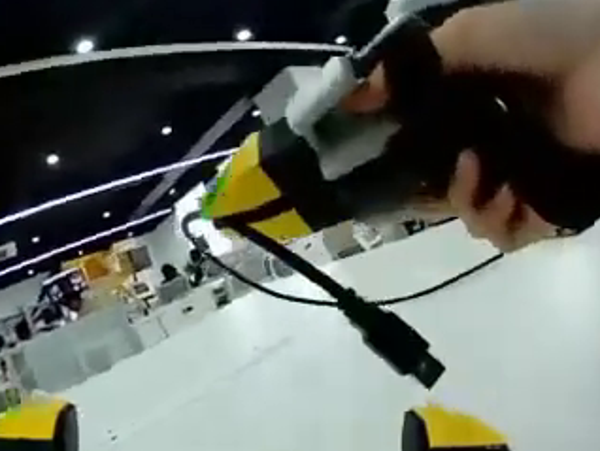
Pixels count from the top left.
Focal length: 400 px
From this vantage point, how far off is the point at (242, 391)? Answer: around 40.1 cm
Pick the farther one: the point at (44, 129) or the point at (31, 280). Answer: the point at (31, 280)
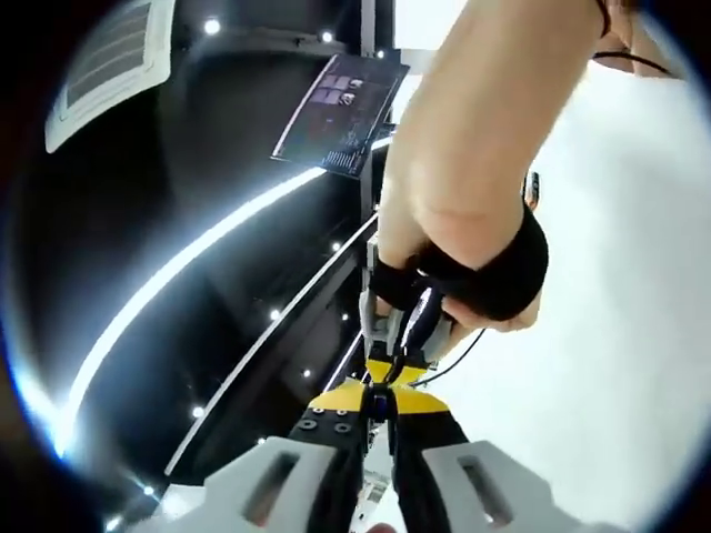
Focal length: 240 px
From this vantage point, how far off is the point at (414, 228)? Answer: around 10.4 cm
Pick the farther one: the point at (293, 269) or the point at (254, 157). Answer: the point at (293, 269)
